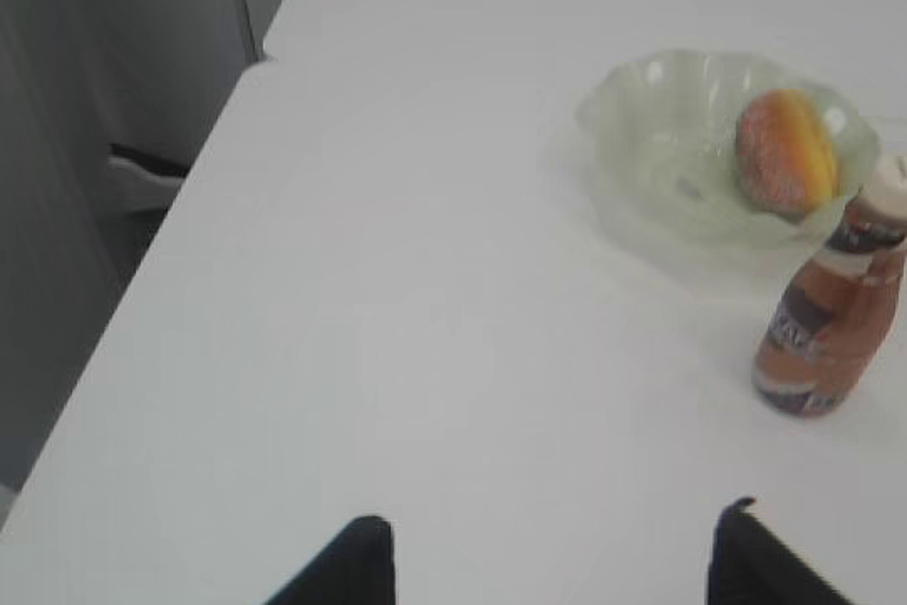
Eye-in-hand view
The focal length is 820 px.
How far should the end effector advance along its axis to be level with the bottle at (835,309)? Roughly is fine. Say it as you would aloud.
Thirty-one centimetres
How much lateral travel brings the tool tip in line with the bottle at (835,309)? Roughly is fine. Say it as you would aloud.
Right fifteen centimetres
